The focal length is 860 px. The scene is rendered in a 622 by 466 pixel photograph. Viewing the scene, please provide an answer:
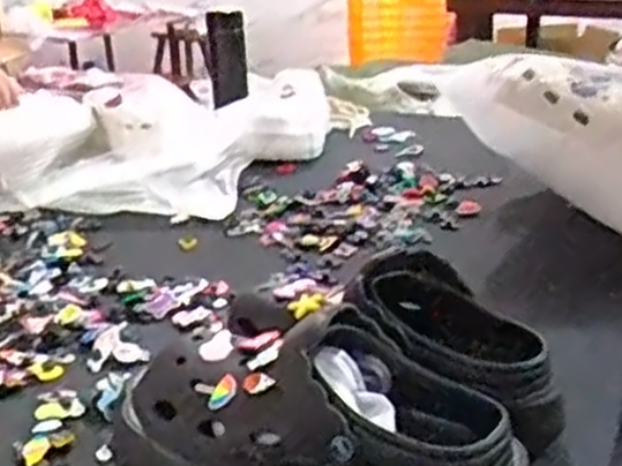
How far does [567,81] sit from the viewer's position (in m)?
0.86

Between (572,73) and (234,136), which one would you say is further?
(234,136)

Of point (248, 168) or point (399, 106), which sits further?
point (399, 106)

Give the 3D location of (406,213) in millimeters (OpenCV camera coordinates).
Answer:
(116, -23, 1032)

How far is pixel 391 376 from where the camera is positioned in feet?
1.76

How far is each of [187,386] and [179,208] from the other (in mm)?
537

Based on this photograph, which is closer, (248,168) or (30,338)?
(30,338)

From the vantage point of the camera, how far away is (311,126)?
1.27m

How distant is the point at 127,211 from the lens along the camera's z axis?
106.8 cm

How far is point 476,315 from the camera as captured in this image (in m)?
0.62

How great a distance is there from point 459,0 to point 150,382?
232.7cm

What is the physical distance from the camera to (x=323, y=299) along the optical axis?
632 millimetres

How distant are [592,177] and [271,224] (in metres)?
0.38

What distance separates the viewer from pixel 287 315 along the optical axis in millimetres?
628

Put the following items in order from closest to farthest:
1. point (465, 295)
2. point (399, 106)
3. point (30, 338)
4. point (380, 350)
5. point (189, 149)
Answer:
point (380, 350)
point (465, 295)
point (30, 338)
point (189, 149)
point (399, 106)

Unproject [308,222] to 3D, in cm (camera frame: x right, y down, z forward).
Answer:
(-0.2, -1.3, 101.2)

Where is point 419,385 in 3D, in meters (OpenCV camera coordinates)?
(0.069, 0.097, 0.537)

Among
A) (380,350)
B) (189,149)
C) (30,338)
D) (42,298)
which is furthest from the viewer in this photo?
(189,149)

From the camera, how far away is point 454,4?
2689 mm

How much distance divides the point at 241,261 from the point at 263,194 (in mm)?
205

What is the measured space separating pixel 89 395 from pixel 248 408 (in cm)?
20.0

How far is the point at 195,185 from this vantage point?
1.11 meters

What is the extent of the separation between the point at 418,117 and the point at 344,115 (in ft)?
0.50
